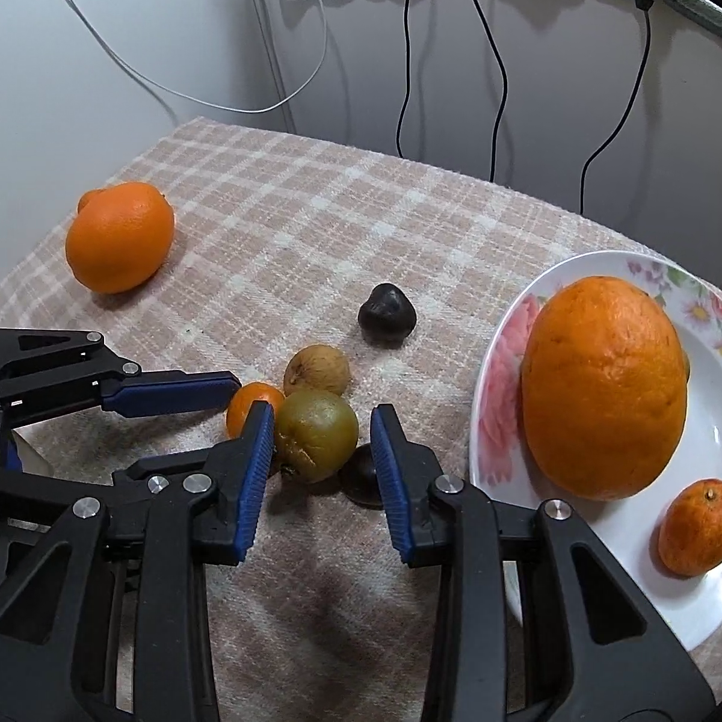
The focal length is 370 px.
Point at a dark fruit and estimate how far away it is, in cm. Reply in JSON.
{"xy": [387, 318], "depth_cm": 15.7}
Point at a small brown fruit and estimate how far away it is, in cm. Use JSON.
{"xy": [320, 367], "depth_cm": 14.3}
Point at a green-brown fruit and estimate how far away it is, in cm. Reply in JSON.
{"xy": [316, 429], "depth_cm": 12.0}
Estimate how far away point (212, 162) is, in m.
0.304
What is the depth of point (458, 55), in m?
0.303
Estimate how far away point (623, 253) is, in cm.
13.1
